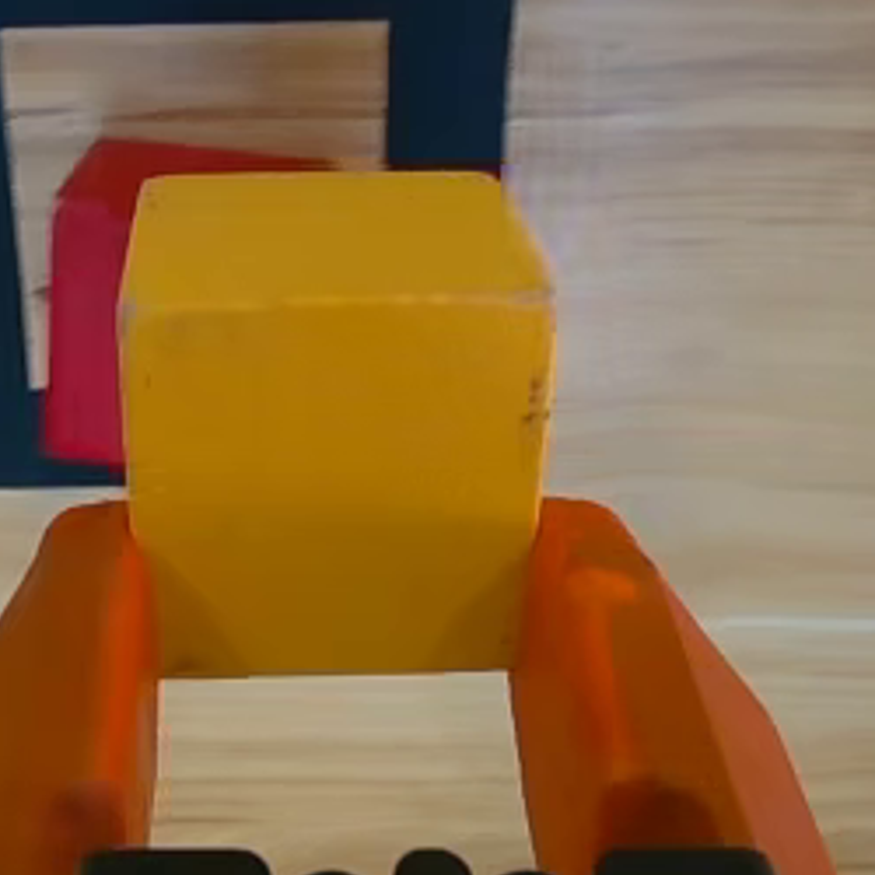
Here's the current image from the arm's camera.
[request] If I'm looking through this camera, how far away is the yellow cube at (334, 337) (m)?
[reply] Estimated at 0.12m.
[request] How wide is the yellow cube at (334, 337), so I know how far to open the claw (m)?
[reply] Looks like 0.04m.
